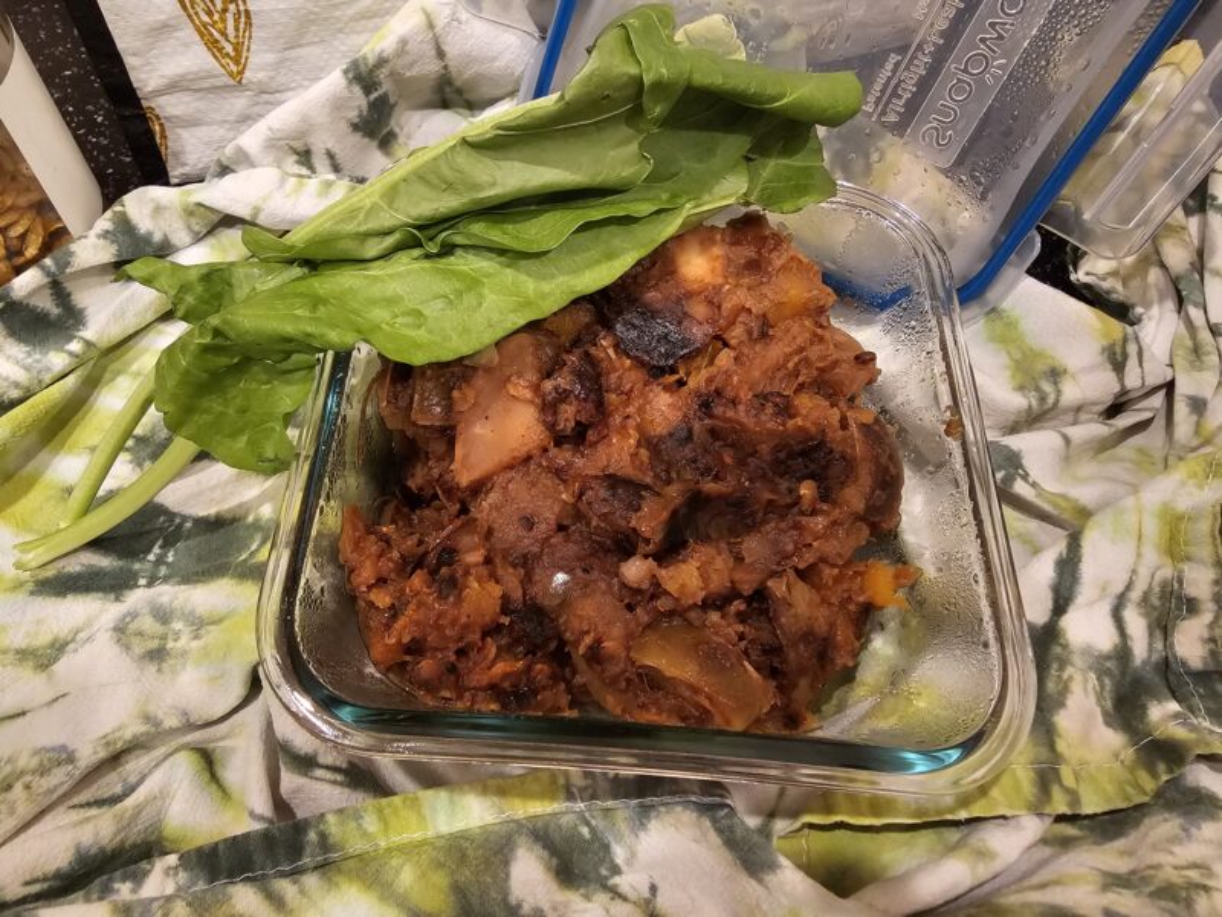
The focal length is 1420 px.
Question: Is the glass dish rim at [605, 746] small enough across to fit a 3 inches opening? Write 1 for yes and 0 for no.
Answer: 0

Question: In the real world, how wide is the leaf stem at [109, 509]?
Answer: 0.3 inches

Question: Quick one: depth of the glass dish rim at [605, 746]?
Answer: 12.7 inches

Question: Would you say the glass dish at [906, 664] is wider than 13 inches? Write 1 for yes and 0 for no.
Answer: 0

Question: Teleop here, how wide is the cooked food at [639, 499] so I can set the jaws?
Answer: 5.5 inches

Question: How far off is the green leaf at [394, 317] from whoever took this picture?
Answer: 13.7 inches

